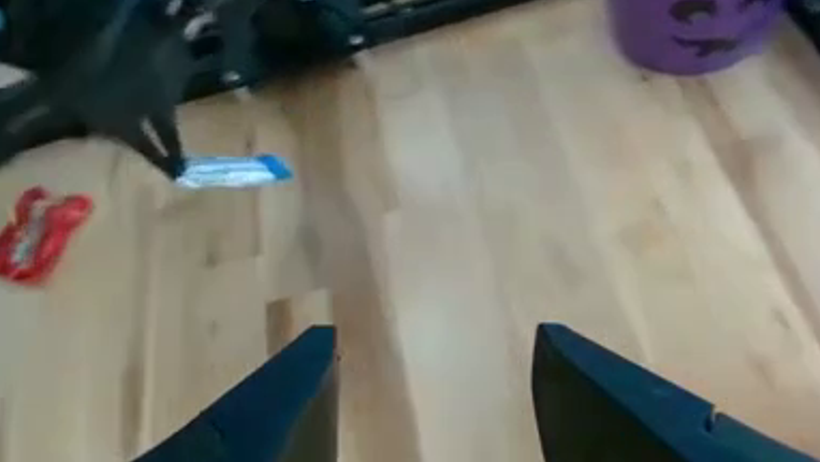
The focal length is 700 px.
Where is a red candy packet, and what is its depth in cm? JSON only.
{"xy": [26, 252], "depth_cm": 54.8}
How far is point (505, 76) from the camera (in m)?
0.533
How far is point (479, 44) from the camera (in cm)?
55.9
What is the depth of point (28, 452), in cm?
45.3
